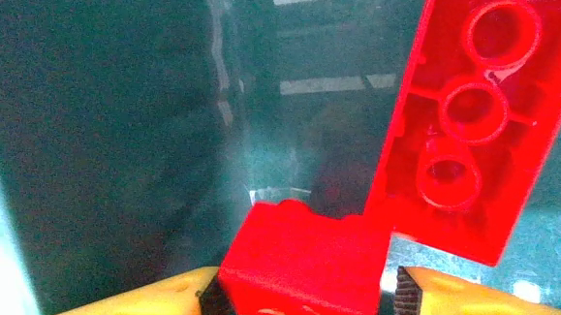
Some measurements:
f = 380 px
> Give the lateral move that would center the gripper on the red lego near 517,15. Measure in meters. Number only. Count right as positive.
0.039
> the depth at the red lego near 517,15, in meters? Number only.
0.072
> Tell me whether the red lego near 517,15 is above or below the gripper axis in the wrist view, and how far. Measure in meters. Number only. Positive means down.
-0.063
